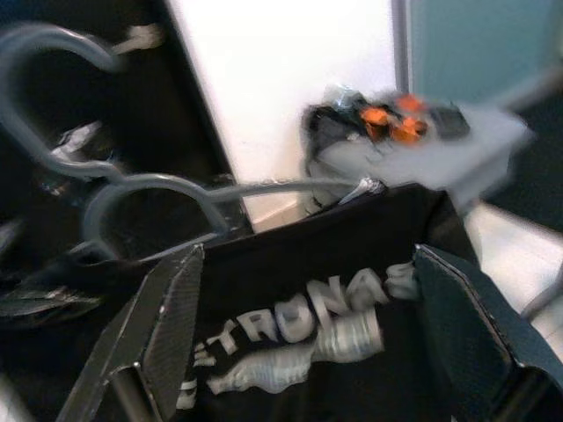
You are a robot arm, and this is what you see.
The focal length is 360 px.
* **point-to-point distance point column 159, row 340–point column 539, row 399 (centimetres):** 8
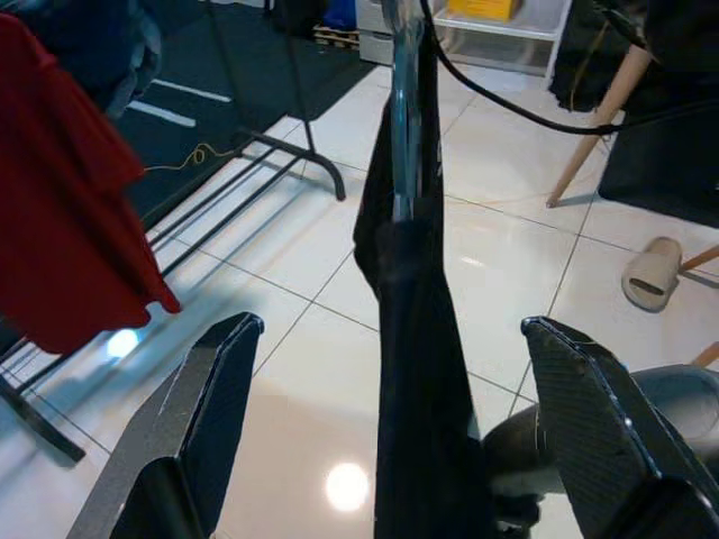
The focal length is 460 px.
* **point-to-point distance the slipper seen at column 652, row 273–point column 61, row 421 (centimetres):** 150
